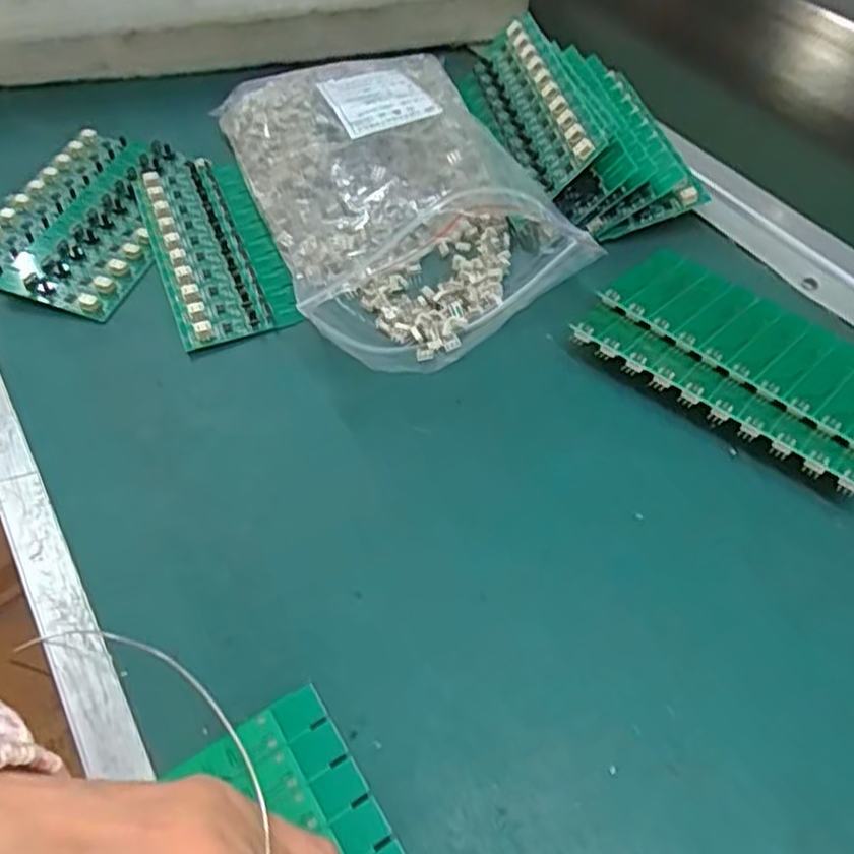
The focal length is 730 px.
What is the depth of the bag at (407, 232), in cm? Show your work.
Endpoints: (256, 79), (459, 359)
Physical span ≈ 18.9 cm
Span in the image = √((459 - 256)² + (359 - 79)²) = 346 px
Distance = focal length × physical span / span in the image = 730 × 18.9 / 346 = 39.9 cm
